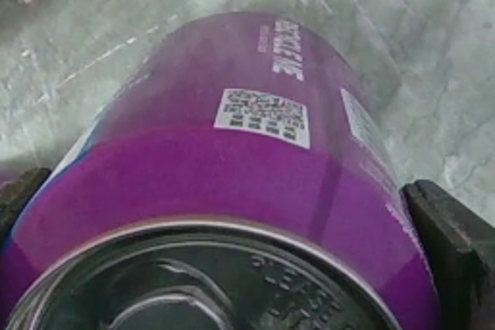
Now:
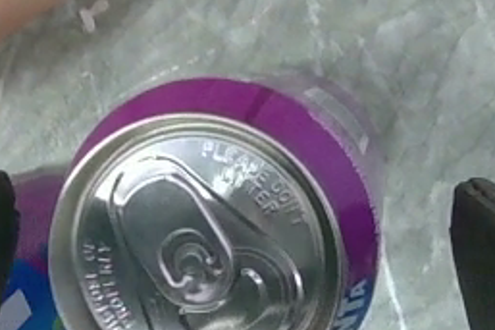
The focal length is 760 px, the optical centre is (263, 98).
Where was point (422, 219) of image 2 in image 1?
hidden
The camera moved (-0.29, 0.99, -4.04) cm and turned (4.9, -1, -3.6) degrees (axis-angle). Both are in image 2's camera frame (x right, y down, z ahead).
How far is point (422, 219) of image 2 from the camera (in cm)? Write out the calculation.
In image 1: hidden, so can't triangulate
Depth: about 23.9 cm
